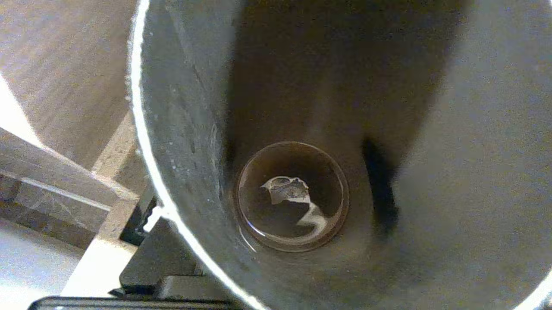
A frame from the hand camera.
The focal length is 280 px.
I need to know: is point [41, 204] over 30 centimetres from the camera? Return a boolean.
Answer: true
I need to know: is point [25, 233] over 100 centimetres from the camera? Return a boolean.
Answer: false
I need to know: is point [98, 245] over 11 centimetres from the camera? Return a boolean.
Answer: true
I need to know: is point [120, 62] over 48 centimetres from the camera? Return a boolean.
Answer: false
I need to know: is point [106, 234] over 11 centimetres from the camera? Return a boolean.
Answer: true
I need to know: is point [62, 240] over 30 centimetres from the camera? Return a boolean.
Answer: true
